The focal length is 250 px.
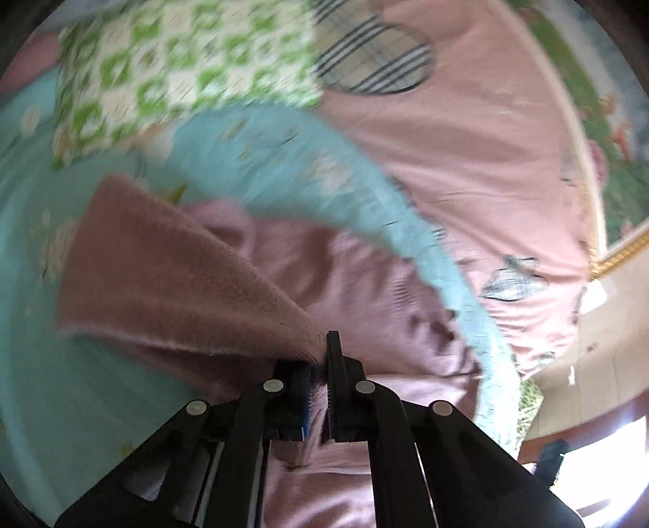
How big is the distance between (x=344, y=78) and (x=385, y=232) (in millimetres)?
263

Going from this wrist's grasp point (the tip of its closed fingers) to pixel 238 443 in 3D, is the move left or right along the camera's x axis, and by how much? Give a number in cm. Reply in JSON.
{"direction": "left", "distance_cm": 2.0}

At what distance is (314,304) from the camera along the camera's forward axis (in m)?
0.275

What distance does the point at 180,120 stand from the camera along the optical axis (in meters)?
0.236

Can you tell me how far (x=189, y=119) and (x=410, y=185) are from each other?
0.349m

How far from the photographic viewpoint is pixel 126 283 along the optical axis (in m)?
0.118

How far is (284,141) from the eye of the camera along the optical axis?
31.0cm

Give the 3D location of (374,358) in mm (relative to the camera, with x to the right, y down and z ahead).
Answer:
(66, 106, 295)

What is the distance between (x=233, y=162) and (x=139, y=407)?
27.8cm

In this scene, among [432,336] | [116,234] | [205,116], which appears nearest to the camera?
[116,234]

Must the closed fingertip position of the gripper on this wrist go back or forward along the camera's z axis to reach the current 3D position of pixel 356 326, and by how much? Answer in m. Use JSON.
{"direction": "forward", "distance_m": 0.169}

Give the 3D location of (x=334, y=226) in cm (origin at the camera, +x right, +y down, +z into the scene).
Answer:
(1.8, -6.1, 33.6)

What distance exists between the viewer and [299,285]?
266mm

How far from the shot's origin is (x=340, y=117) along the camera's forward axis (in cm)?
34.4

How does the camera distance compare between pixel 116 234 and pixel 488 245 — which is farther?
pixel 488 245

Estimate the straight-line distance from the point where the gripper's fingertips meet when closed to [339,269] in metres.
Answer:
0.182

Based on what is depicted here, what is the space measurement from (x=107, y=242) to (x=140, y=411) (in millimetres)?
125

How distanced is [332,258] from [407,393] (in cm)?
20.6

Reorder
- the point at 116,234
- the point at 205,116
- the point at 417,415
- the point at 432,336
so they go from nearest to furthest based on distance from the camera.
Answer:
the point at 417,415
the point at 116,234
the point at 205,116
the point at 432,336

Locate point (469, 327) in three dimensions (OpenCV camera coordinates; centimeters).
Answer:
(34.4, 12.6, 49.9)

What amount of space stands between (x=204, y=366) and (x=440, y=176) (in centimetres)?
41.6

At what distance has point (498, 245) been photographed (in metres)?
0.432

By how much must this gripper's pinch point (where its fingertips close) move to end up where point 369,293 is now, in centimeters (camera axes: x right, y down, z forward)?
(6.5, -0.6, 19.9)

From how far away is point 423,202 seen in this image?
420 mm

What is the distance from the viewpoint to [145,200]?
0.131 metres

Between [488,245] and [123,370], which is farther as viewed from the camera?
[488,245]

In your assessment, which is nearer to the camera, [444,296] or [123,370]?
[123,370]
